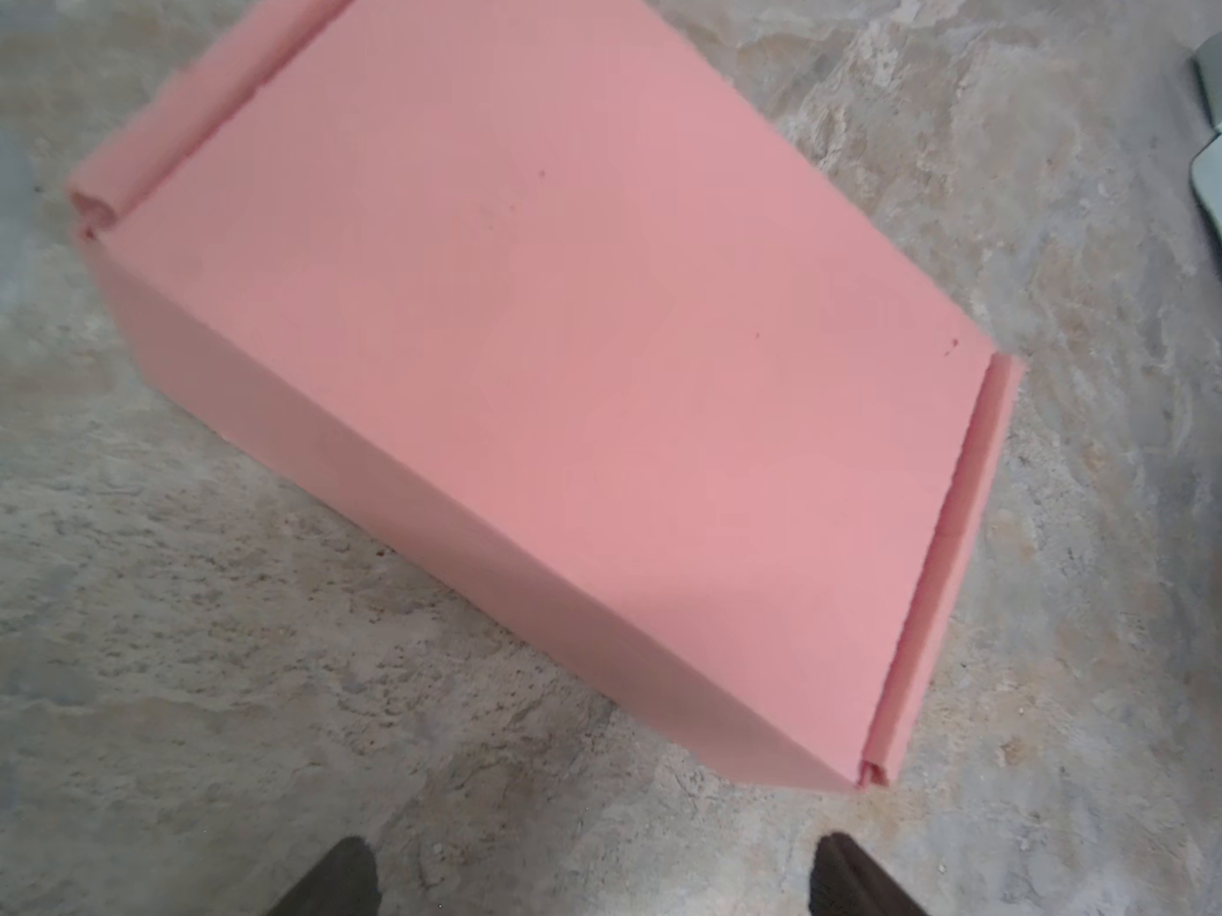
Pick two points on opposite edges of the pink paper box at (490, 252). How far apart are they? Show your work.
Real size ~ 15.6 cm
Endpoints: (203, 57), (962, 572)
Apparent size = sqrt((962 - 203)**2 + (572 - 57)**2) = 917 px
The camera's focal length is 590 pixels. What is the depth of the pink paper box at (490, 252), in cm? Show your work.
Depth = focal length * real size / apparent size = 590 * 15.6 / 917 = 10.0 cm
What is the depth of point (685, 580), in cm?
10.1
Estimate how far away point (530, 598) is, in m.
0.109
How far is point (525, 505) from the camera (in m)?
0.094
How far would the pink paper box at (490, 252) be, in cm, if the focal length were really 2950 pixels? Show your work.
Depth = focal length * real size / apparent size = 2950 * 15.6 / 917 = 50.2 cm
